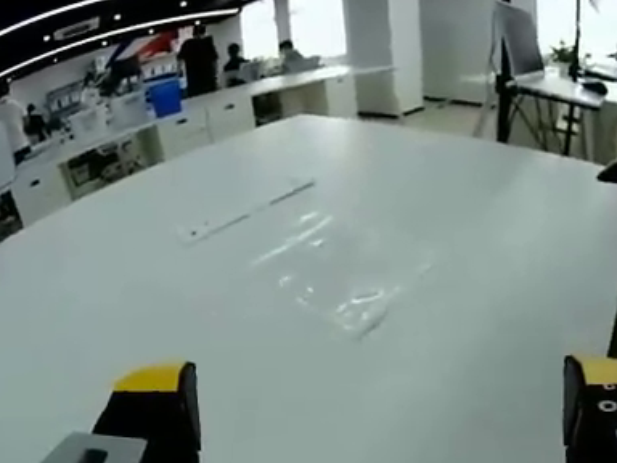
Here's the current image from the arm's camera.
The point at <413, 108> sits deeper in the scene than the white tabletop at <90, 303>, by 394cm.
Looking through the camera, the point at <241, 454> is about 24cm away.
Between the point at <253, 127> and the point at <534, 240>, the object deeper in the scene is the point at <253, 127>.
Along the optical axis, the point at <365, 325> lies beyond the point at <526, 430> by 15cm.
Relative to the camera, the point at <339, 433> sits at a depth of 25cm.
